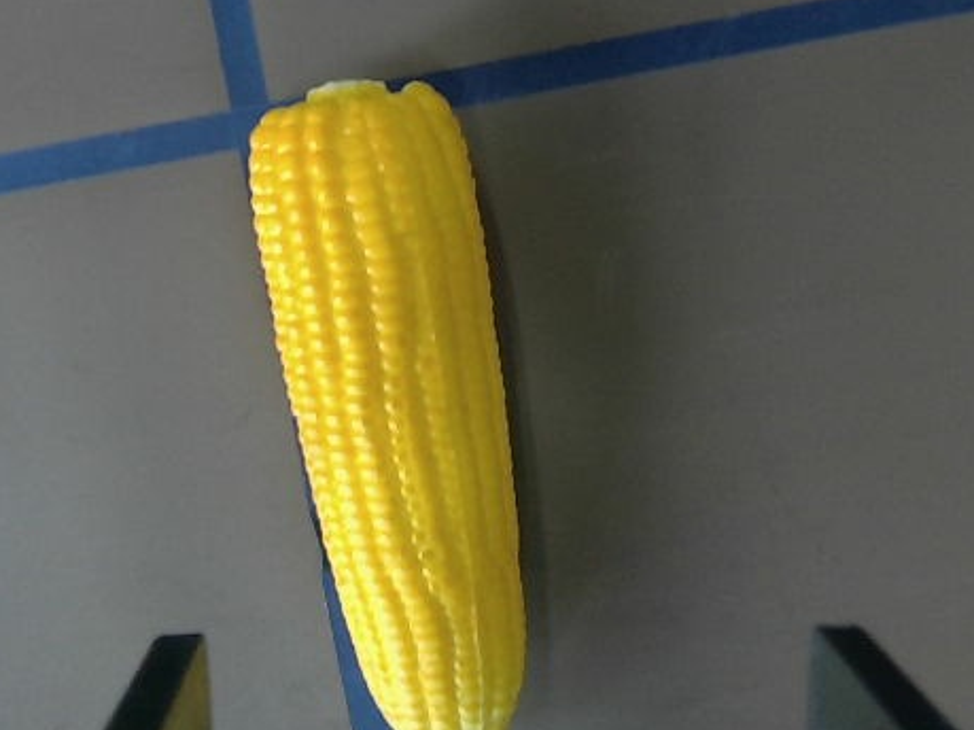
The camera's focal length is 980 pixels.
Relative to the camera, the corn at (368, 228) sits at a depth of 9 in.
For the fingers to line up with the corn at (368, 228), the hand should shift 1 in to the left.
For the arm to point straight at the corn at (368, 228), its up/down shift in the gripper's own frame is 3 in up.
